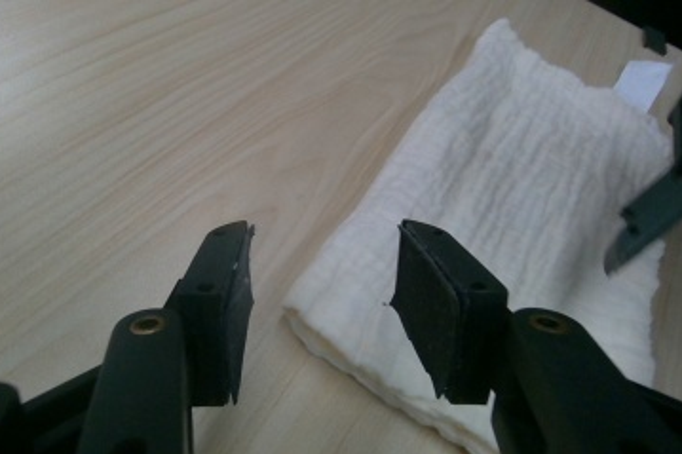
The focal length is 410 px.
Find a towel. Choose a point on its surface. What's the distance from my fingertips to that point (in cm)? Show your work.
Where the fingertips would meet: pixel (320, 255), depth: about 11.4 cm
Towel: pixel (527, 154), depth: about 23.0 cm
Forward = object depth - fingertip depth = 23.0 - 11.4 = 11.6 cm
Right of the fingertips: about 12.6 cm
Down from the fingertips: about -4.9 cm
Distance = sqrt(forward^2 + right^2 + down^2) = sqrt(11.6^2 + 12.6^2 + (-4.9)^2) = 17.8 cm
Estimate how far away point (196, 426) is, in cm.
13.1
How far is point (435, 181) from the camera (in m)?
0.194
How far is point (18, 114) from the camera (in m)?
0.179
